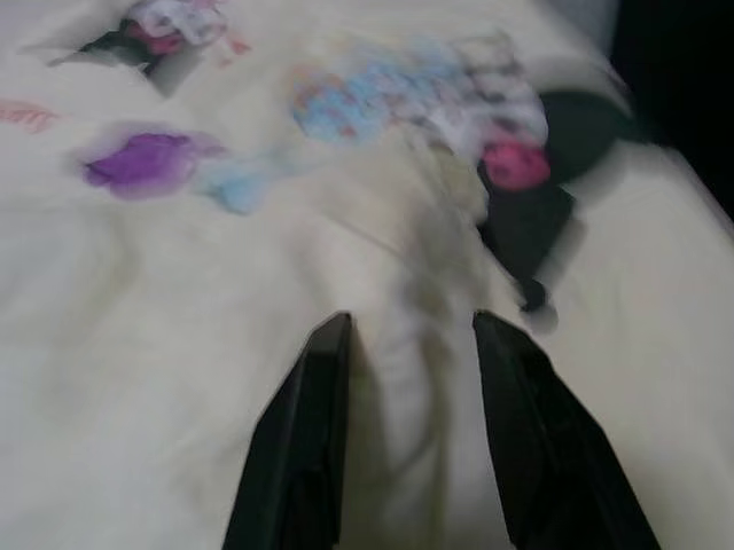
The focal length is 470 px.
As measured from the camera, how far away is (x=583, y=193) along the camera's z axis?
10.18 inches

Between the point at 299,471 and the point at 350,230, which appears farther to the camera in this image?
the point at 350,230

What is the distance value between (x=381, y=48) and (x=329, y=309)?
34.5 centimetres

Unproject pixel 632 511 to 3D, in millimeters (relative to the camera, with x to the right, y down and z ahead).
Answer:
(38, 35, 67)

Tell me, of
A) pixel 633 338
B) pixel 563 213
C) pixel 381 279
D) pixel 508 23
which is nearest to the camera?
pixel 381 279

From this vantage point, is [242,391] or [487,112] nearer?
[242,391]

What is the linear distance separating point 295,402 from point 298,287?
0.053 m

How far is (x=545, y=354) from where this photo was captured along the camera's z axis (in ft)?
0.289

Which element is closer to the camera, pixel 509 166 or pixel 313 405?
pixel 313 405

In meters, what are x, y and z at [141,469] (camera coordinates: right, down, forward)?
(-0.047, 0.042, 0.097)

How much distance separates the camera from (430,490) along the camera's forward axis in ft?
0.323

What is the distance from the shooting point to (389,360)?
0.351 ft

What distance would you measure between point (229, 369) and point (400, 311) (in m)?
0.044

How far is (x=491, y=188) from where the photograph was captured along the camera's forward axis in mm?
273

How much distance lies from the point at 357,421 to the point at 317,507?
0.028 meters

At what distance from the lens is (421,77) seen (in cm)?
35.9

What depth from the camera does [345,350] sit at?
9.1cm

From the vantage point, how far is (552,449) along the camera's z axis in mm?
71

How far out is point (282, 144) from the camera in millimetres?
326

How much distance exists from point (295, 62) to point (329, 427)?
1.319 ft

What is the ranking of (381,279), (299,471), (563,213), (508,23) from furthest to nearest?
(508,23), (563,213), (381,279), (299,471)

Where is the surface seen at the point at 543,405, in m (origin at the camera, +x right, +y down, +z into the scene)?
(0.029, 0.022, 0.077)
